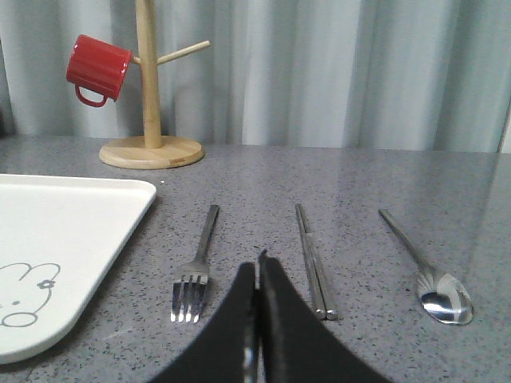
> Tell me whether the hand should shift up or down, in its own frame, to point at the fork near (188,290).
down
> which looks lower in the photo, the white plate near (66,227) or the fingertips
the fingertips
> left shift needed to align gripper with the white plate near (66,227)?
yes
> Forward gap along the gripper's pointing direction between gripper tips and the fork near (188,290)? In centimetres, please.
13.6 cm
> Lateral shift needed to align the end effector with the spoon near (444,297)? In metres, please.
right: 0.134 m
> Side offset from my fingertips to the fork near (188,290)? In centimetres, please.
left: 4.9 cm
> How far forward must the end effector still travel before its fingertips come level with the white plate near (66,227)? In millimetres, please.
230 mm
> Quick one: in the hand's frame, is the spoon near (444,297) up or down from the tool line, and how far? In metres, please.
down: 0.108 m
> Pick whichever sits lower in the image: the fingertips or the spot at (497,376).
the spot at (497,376)
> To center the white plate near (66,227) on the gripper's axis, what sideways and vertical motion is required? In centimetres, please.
left: 17.7 cm, then down: 9.7 cm
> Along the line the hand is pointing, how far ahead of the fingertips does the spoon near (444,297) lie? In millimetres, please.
143 mm
